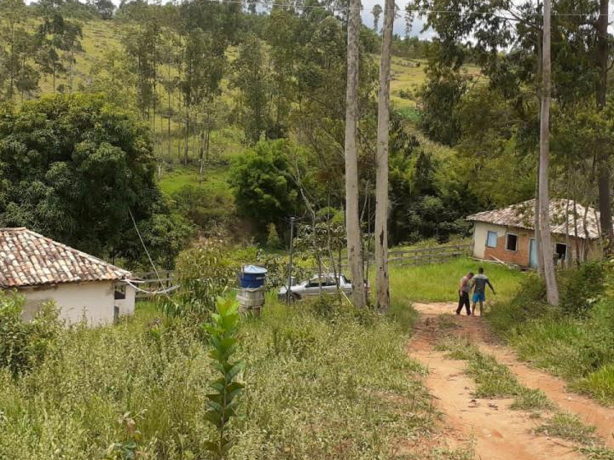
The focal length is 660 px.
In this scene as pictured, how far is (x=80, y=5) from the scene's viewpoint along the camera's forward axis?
76624mm

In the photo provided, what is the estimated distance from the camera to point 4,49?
43.4m

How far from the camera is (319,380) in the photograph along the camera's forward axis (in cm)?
764

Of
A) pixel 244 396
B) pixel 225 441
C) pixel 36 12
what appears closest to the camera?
pixel 225 441

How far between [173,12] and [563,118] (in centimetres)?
3682

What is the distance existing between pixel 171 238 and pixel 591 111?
1709cm

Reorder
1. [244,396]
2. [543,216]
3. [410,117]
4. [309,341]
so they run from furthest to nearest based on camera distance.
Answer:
[410,117] > [543,216] > [309,341] > [244,396]

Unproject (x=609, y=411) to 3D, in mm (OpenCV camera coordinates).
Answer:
(3508, 2108, 7990)

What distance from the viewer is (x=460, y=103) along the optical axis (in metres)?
18.9

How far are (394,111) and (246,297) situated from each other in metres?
8.43

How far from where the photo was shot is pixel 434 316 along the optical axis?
728 inches

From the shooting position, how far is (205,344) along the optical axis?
8120 millimetres

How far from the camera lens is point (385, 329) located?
517 inches

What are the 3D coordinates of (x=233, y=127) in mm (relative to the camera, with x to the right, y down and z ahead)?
(-5529, -7674, 49220)

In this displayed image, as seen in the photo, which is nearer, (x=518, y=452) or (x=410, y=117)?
(x=518, y=452)

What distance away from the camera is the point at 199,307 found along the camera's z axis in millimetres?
10849

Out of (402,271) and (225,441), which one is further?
(402,271)

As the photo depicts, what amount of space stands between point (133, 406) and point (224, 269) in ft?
22.2

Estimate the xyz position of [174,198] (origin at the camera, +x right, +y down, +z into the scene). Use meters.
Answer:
(-7.70, -1.81, 38.07)

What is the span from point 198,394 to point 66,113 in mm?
22921

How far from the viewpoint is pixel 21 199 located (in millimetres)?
25591

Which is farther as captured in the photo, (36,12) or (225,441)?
(36,12)

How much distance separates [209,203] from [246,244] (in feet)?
11.5
